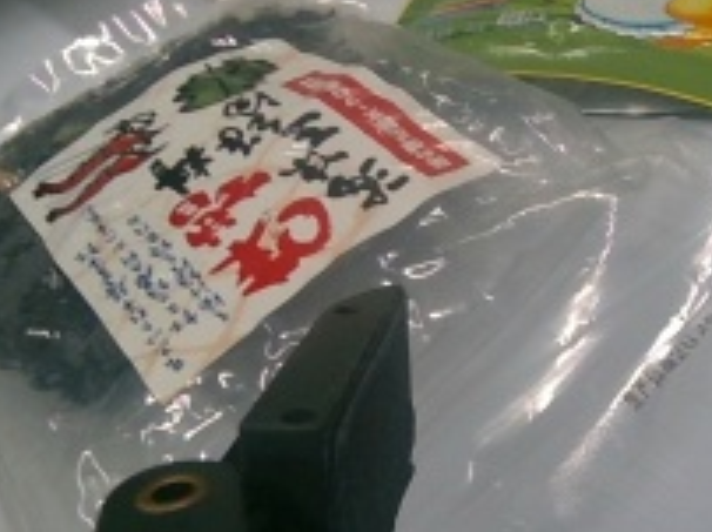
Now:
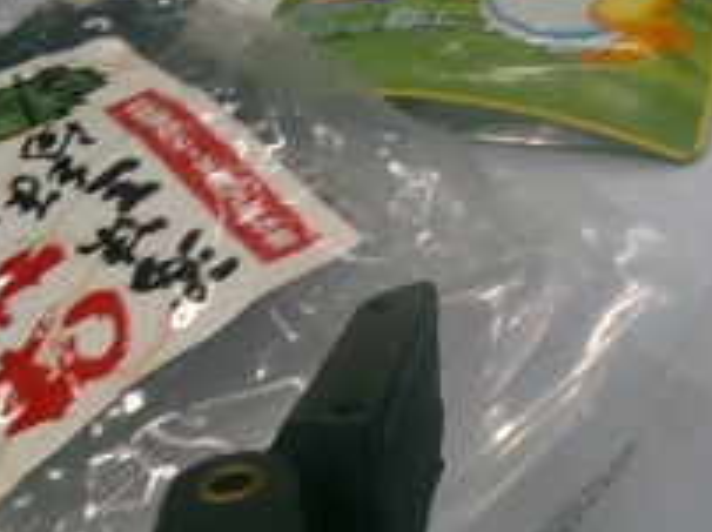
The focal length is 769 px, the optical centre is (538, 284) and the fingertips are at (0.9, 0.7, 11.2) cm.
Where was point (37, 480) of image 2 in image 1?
[273, 322]
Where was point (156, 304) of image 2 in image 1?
[349, 205]
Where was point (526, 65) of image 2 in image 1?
[616, 48]
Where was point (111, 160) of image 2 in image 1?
[297, 113]
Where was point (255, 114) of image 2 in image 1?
[406, 81]
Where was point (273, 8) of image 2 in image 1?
[395, 21]
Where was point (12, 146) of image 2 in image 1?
[215, 110]
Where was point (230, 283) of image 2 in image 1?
[404, 191]
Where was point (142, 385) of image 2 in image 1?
[345, 258]
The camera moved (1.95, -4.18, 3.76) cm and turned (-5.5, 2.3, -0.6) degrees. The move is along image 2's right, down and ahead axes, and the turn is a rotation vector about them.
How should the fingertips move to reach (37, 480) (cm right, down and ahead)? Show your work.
Match in image 1: (273, 322)
Lens distortion: small
Without the rotation = (273, 322) rotated by (5.5, -2.3, 0.6) degrees = (238, 245)
Parallax in y = 245 − 480 = -235 px
Pixels from centre = 245 − 284 = -39 px
Depth = (focal length × move down − pixels from centre × move ahead) / parallax = (769 × (-4.18) − (-39) × 3.76) / (-235) = (-3214.42 − (-146.64)) / (-235) = -3067.78 / (-235) = 13.1 cm
Right of the camera ≈ -8.7 cm
Down from the camera ≈ 3.4 cm
Offset = (right, down, depth) − fingertips = (-8.7, 3.4, 13.1) − (0.9, 0.7, 11.2) = (-9.6, 2.7, 1.9) cm
Would closing now pinch that exact spot? no
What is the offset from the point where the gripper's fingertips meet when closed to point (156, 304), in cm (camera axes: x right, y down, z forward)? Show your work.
Match in image 1: (349, 205)
Lens distortion: small
Without the rotation = (349, 205) rotated by (5.5, -2.3, 0.6) degrees = (314, 126)
Parallax in y = 126 − 304 = -178 px
Pixels from centre = 126 − 284 = -158 px
Depth = (focal length × move down − pixels from centre × move ahead) / parallax = (769 × (-4.18) − (-158) × 3.76) / (-178) = (-3214.42 − (-594.08)) / (-178) = -2620.34 / (-178) = 14.7 cm
Right of the camera = (x − centre x) × depth / focal length = (156 − 538) × 14.7 / 769 = -7.3 cm
Down from the camera = (y − centre y) × depth / focal length = (304 − 284) × 14.7 / 769 = 0.4 cm
Offset = (right, down, depth) − fingertips = (-7.3, 0.4, 14.7) − (0.9, 0.7, 11.2) = (-8.2, -0.3, 3.5) cm
Would closing now pinch that exact spot? no
